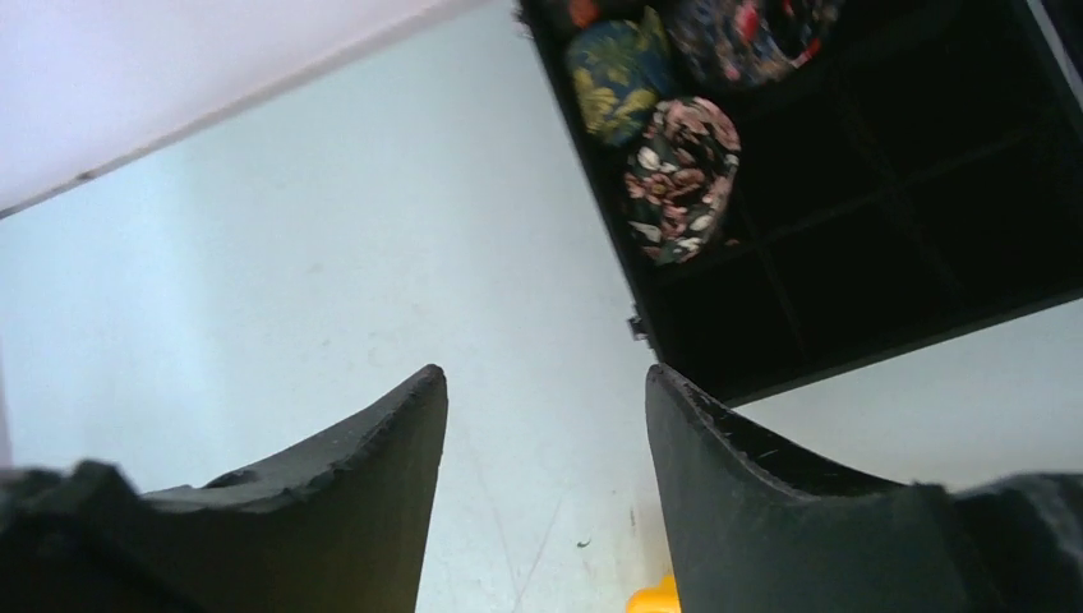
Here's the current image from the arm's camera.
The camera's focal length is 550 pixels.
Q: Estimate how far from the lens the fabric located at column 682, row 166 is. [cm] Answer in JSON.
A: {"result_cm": 33.9}
